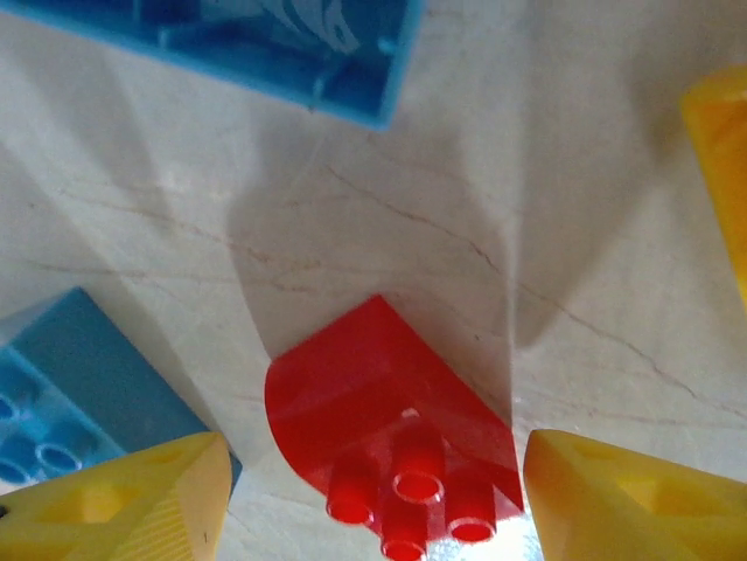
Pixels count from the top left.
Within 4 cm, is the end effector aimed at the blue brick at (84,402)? no
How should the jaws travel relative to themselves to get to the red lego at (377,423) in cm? Travel 0.0 cm to the right, 1.7 cm up and 0.9 cm back.
